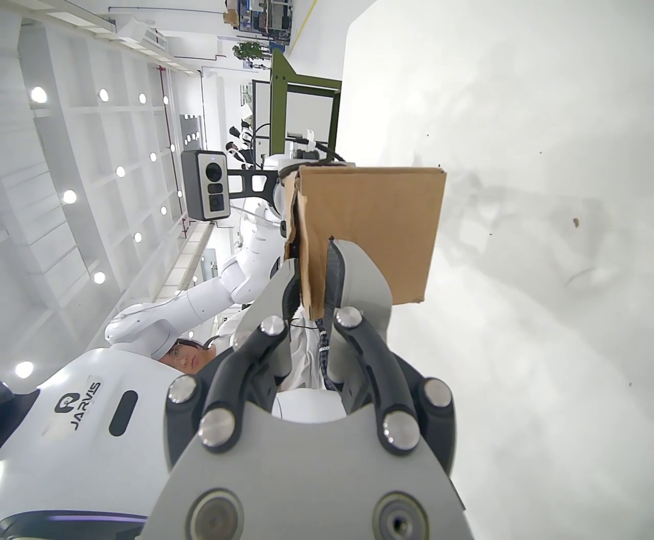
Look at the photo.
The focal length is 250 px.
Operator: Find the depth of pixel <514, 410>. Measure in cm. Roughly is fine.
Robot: About 21 cm.
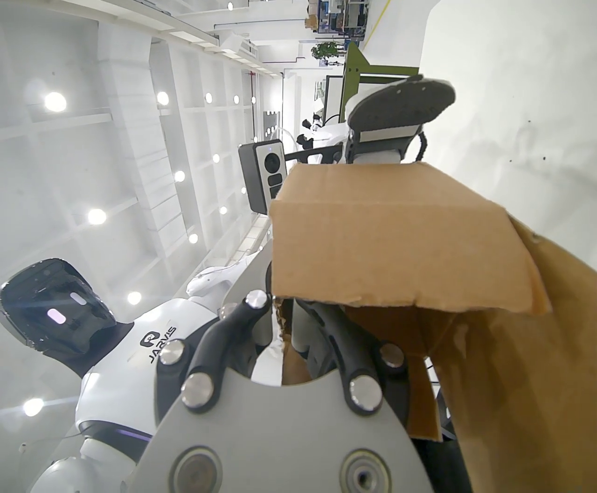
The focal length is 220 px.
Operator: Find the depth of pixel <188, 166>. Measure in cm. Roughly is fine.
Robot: About 385 cm.
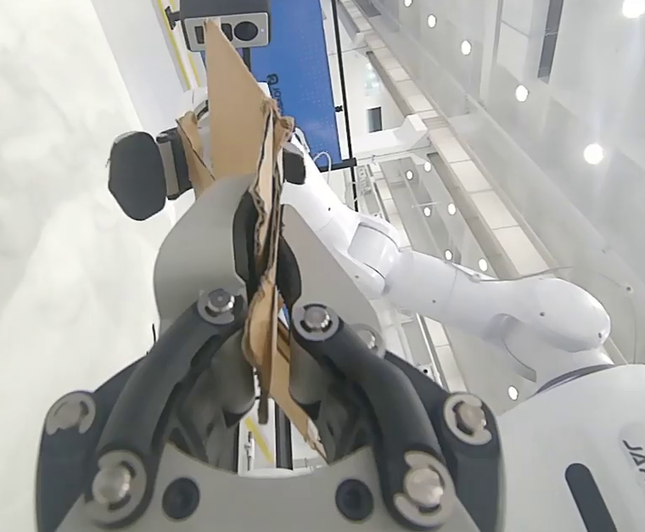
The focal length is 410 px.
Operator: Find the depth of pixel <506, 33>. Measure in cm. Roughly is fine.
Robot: About 523 cm.
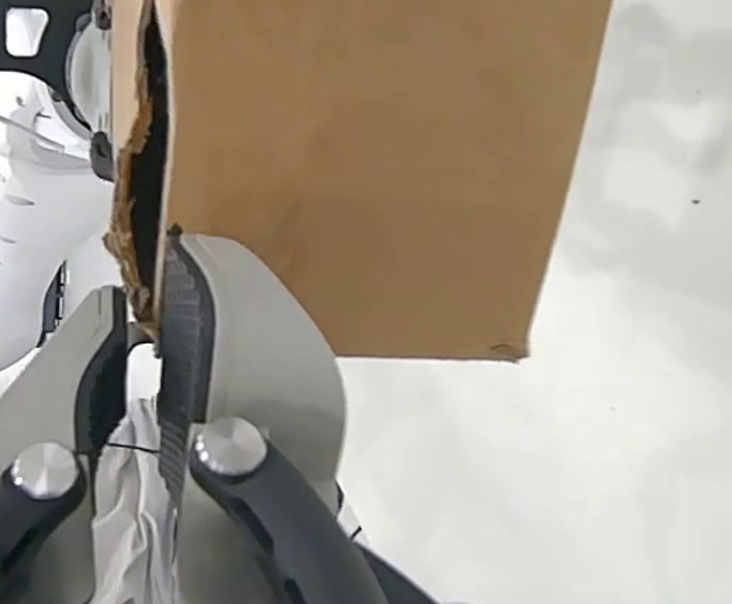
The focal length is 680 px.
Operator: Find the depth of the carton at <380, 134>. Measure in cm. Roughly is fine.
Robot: About 13 cm.
